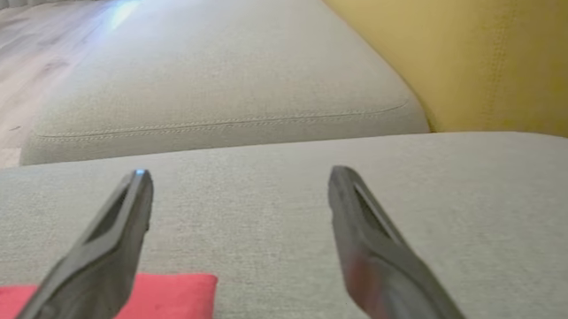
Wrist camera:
hey which is further back, the surface at (549,280) or the surface at (525,163) Answer: The surface at (525,163)
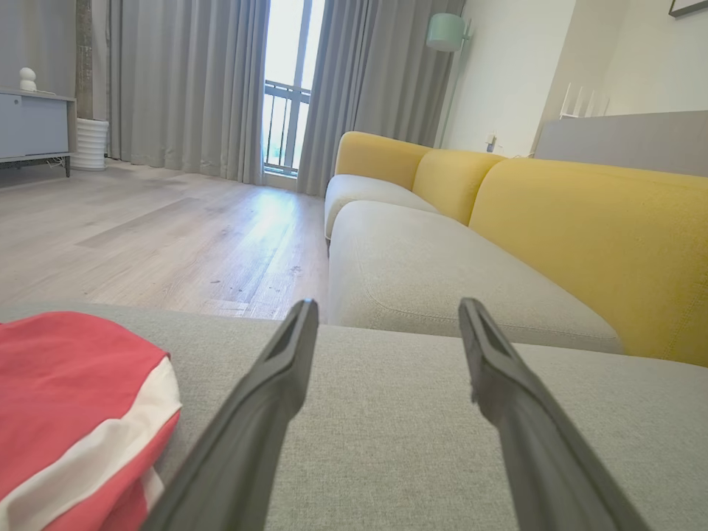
hey which is further back, the surface at (505,95) or the surface at (439,50) Answer: The surface at (439,50)
